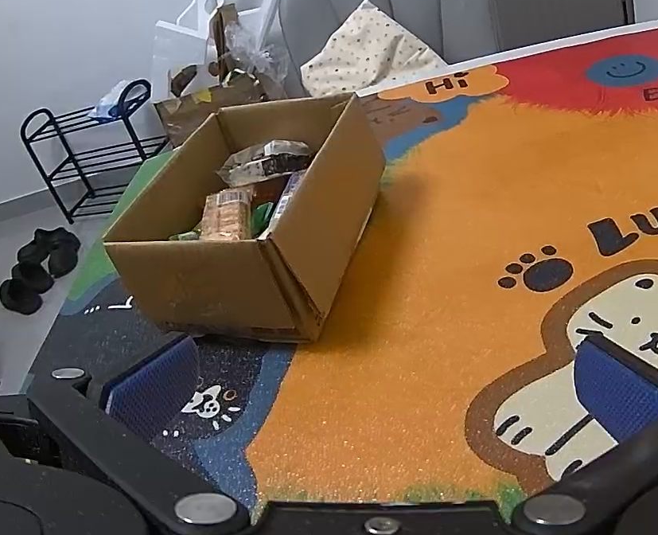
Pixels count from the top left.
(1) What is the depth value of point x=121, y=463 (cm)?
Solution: 7.0
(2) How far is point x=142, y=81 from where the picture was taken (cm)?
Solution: 213.8
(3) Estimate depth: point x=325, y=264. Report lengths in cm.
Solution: 43.1
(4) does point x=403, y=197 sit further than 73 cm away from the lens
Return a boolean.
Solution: false
